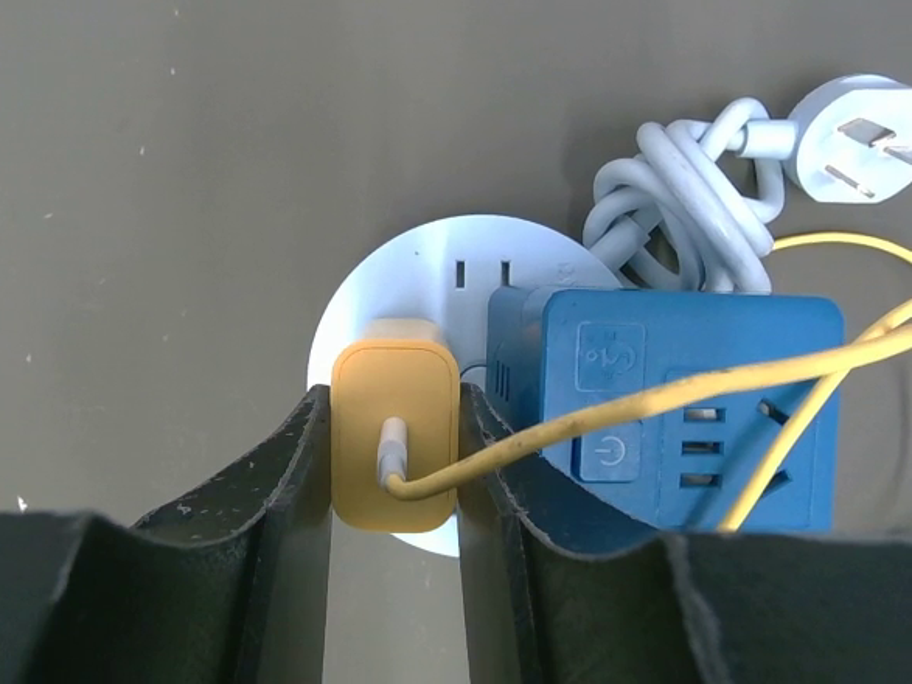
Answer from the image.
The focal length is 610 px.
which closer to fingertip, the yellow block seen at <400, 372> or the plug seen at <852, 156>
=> yellow block
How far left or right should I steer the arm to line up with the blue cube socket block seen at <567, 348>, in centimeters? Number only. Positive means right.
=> 3.3
